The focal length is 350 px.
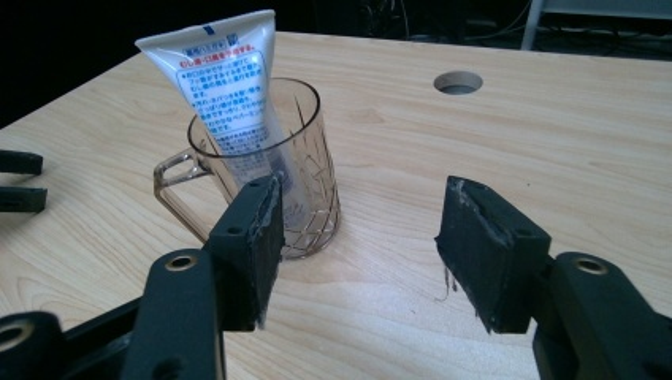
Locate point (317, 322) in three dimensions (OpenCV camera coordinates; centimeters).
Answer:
(-1.1, 8.0, 20.8)

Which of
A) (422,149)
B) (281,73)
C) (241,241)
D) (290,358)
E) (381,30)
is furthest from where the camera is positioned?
(381,30)

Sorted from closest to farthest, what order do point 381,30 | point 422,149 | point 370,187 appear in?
1. point 370,187
2. point 422,149
3. point 381,30

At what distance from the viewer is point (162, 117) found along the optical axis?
422mm

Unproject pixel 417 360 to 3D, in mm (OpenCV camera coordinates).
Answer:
(44, 92, 184)

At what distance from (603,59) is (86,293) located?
515 mm

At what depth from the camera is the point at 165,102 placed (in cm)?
45.3

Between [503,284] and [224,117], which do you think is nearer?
[503,284]

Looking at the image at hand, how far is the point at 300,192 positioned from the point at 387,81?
0.24 metres

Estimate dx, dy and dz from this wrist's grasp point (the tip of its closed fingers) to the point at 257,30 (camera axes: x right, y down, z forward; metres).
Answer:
(-0.043, -0.077, 0.041)

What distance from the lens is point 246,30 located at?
0.503 ft

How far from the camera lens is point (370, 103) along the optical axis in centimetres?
36.5

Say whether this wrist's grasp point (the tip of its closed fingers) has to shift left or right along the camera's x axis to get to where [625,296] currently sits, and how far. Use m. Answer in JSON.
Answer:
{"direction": "right", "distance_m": 0.040}

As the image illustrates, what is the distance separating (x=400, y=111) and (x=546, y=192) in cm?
15.4

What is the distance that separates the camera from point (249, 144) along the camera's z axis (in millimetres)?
171

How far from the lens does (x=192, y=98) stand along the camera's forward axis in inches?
6.27

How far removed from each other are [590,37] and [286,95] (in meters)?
1.96

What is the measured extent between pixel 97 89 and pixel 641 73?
682 mm

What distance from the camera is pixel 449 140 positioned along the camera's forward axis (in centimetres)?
30.4

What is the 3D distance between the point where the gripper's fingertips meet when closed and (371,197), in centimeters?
16.0

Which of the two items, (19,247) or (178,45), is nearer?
(178,45)

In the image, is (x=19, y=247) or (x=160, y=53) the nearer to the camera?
(x=160, y=53)

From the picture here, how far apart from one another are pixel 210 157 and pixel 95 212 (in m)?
0.22

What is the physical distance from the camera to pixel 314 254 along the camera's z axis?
0.24 metres

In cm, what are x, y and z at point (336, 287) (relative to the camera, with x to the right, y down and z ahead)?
(0.1, 6.3, 22.2)

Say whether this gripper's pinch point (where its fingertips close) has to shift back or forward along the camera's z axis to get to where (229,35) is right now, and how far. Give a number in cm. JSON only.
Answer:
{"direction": "forward", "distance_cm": 4.2}

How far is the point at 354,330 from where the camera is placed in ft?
0.66
